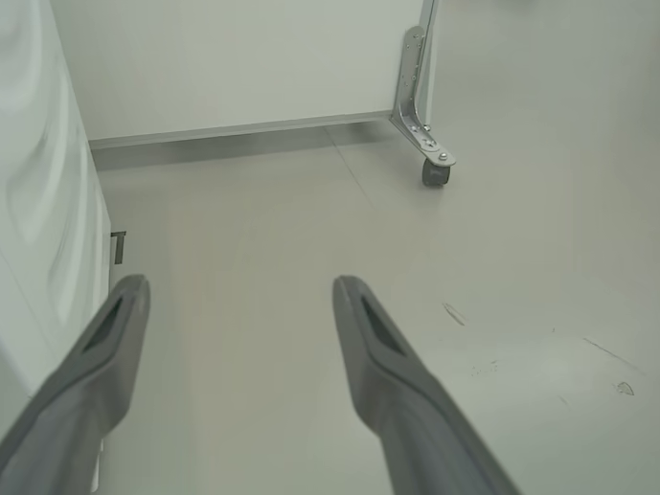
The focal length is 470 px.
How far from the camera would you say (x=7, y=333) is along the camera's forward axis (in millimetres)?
254

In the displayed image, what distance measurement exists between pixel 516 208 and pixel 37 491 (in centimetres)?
88.3

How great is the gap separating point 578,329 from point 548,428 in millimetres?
162

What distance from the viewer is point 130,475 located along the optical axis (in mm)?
444

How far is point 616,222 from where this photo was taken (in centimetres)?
84.9

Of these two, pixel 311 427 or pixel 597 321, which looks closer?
pixel 311 427

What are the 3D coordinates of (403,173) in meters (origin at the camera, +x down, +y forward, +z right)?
(-0.137, 0.930, 0.132)

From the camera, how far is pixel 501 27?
1661mm

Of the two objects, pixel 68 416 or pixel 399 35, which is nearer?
pixel 68 416

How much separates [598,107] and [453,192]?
1.727ft

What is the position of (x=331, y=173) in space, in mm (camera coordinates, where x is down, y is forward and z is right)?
(-139, 916, 2)

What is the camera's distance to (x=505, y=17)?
1749mm

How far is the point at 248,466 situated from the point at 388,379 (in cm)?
44.4

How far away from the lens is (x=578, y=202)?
2.909 ft

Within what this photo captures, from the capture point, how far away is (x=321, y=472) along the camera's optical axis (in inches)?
18.76

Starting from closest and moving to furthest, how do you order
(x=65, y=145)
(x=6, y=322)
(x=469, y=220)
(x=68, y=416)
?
(x=68, y=416)
(x=6, y=322)
(x=65, y=145)
(x=469, y=220)

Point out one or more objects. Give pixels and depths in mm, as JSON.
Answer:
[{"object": "caster", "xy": [433, 169], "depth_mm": 888}]

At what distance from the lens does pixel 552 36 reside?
5.210 ft
